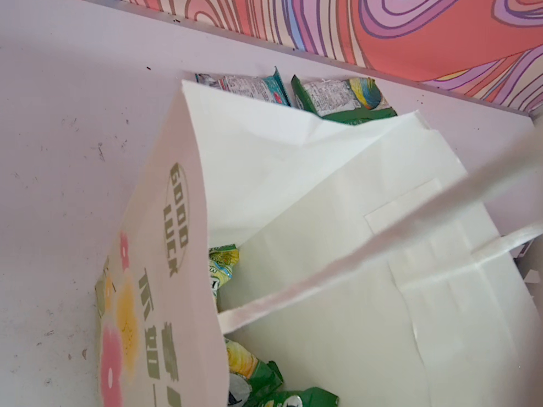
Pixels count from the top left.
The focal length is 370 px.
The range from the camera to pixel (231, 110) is 13.9 centimeters.
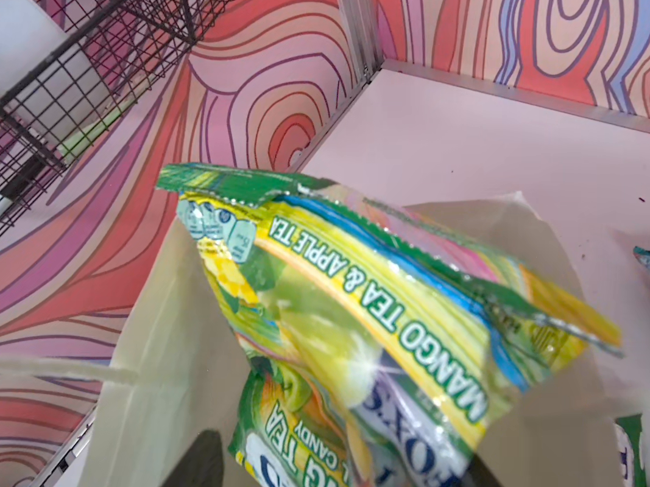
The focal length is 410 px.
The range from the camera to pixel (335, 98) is 65.0 centimeters.
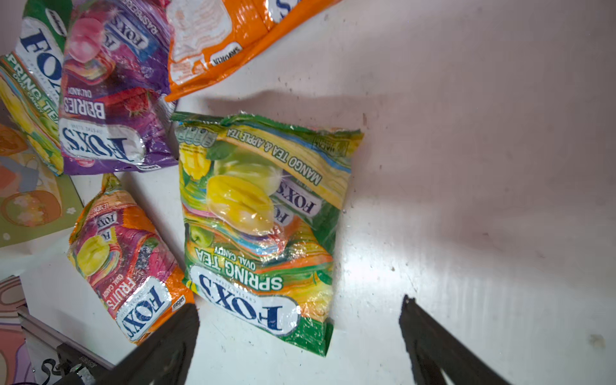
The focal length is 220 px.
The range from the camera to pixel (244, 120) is 14.2 centimeters.
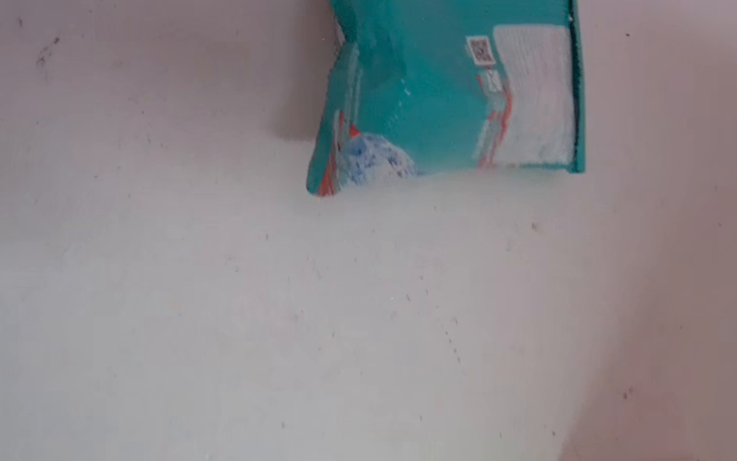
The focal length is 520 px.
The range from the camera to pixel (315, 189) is 19.8 centimeters.
